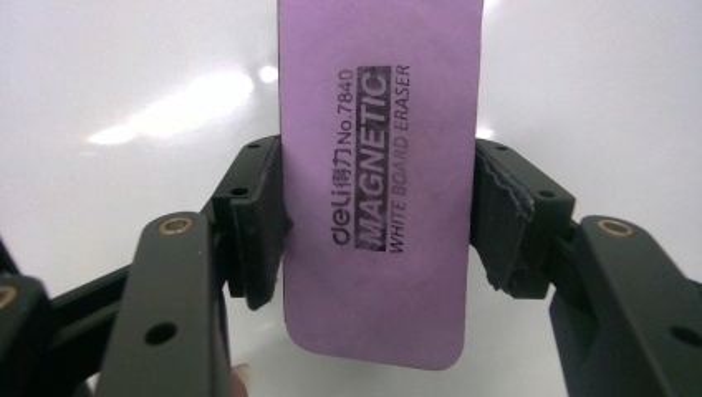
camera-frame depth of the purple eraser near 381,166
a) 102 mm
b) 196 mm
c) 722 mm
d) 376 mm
a)
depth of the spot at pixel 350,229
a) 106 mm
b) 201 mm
a)
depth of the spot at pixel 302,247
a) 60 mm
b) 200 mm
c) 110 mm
c)
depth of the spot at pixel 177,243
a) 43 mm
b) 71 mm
b)
